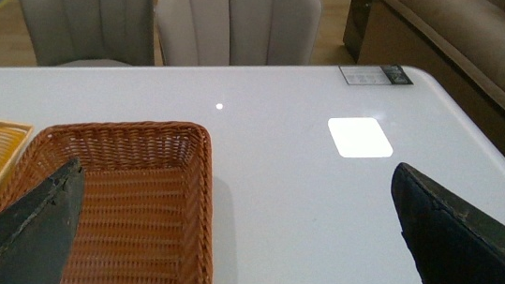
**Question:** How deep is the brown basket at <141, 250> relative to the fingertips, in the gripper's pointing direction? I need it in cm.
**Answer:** Roughly 20.4 cm.

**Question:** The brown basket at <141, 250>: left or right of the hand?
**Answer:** Confirmed: left.

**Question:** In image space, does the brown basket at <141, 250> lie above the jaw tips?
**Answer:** No.

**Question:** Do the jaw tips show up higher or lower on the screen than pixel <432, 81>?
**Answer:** In the camera image, the jaw tips appear lower than pixel <432, 81>.

